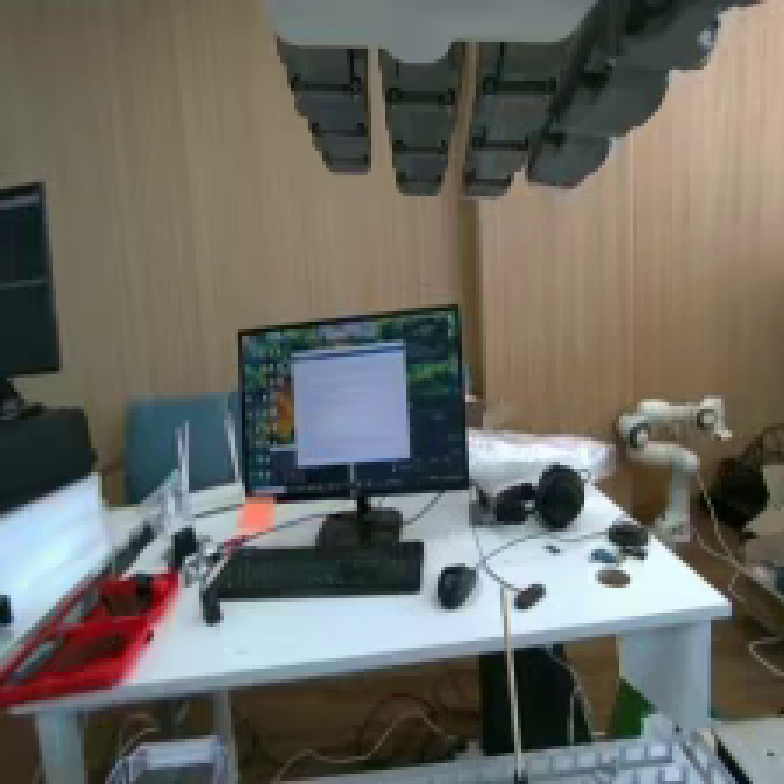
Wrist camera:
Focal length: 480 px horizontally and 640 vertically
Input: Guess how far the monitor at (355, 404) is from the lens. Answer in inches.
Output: The monitor at (355, 404) sits 45.5 in from the camera.
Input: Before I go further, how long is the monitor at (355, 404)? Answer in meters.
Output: The span of the monitor at (355, 404) along its longest direction is 0.553 m.
